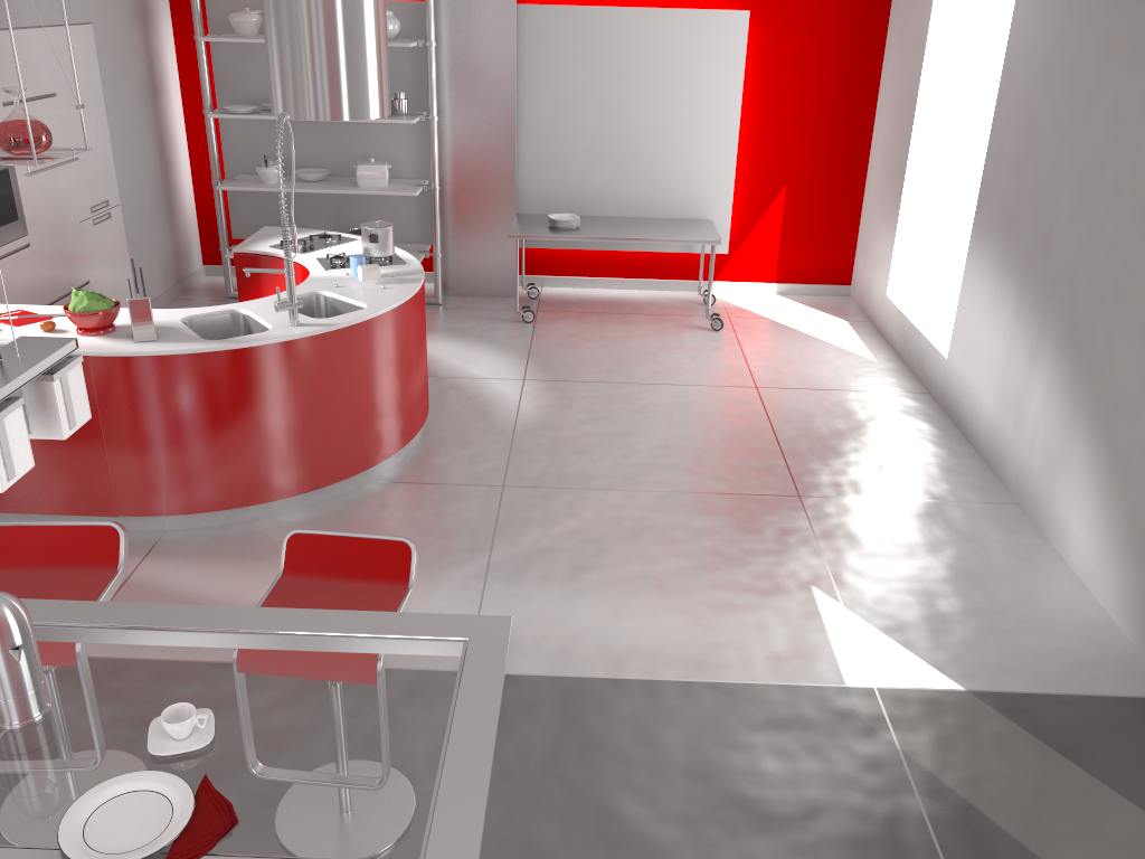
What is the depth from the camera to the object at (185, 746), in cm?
188.4
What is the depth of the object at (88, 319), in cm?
436.8
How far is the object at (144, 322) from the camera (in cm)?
429.2
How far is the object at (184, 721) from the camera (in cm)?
187.1
